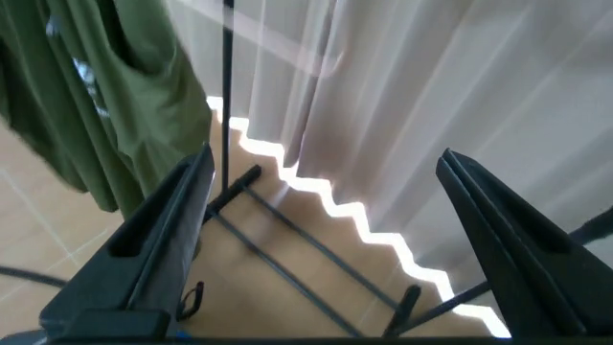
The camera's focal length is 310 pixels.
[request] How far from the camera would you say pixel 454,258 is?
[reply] 984 mm
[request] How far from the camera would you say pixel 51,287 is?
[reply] 933 mm
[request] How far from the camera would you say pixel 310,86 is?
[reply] 862 mm
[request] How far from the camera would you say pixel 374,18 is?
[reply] 642 mm
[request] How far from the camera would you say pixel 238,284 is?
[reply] 980 mm
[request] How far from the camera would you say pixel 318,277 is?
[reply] 1020 mm
